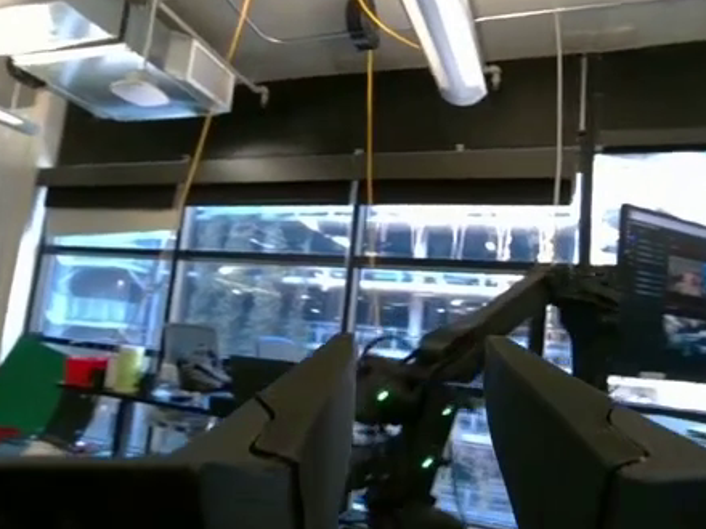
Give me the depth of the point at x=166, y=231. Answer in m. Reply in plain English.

Approximately 4.15 metres.

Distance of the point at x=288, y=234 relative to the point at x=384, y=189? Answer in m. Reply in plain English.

About 0.82 metres.

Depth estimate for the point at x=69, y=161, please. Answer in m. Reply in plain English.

4.44 metres.

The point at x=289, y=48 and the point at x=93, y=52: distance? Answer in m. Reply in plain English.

Approximately 1.19 metres.

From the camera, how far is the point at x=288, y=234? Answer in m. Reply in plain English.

Depth: 3.95 metres.

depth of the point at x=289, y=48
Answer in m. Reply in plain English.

It's about 3.50 metres away.

